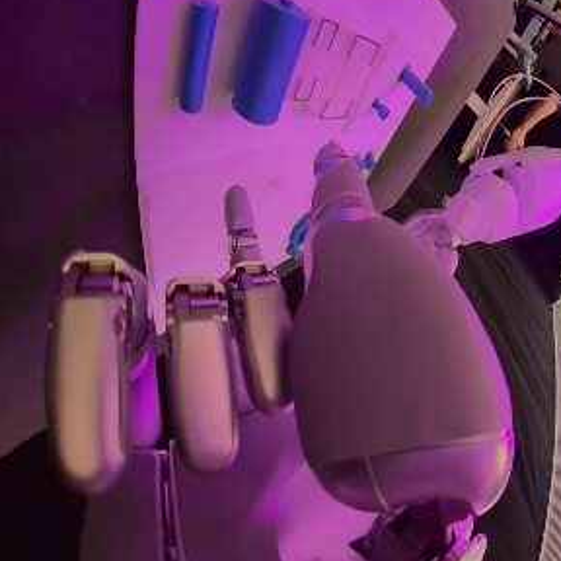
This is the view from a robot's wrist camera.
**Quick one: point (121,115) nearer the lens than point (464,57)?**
Yes

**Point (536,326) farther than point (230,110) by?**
142.2cm

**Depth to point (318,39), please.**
14.8cm

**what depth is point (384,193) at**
62.5cm

